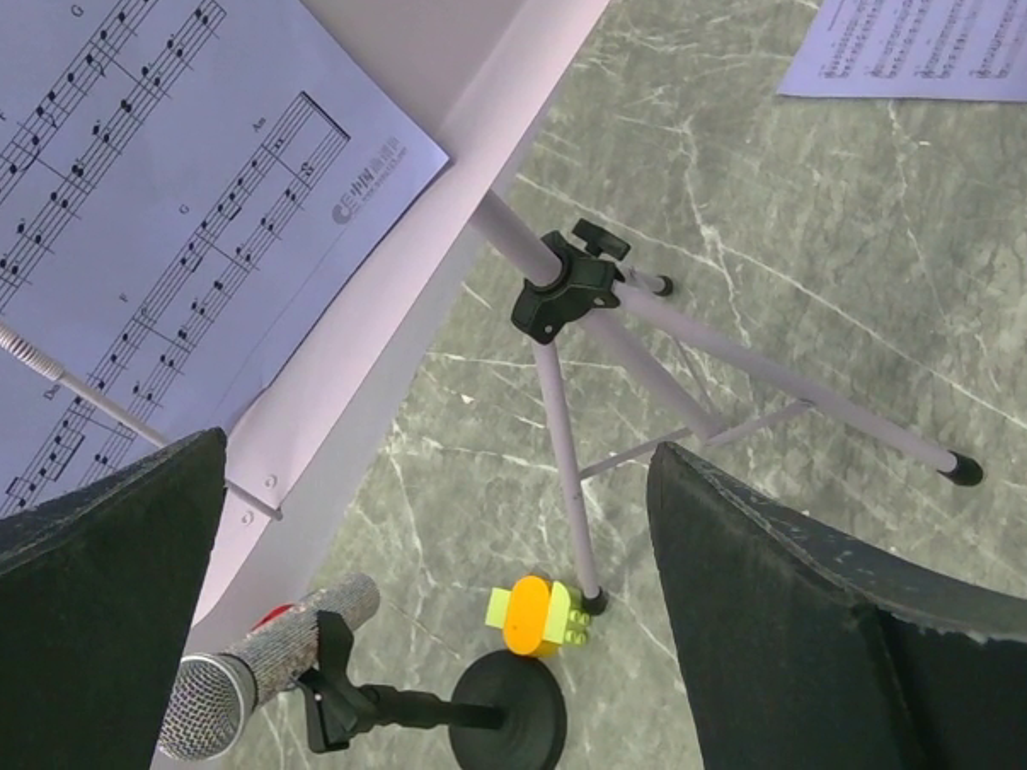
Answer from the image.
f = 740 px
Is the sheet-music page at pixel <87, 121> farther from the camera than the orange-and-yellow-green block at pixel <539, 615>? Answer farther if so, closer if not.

Closer.

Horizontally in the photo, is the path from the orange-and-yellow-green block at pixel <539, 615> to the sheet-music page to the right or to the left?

Left.

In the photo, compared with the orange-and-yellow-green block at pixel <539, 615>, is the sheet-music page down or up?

Up.

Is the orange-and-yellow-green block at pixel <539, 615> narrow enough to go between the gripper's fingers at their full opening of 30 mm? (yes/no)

No.

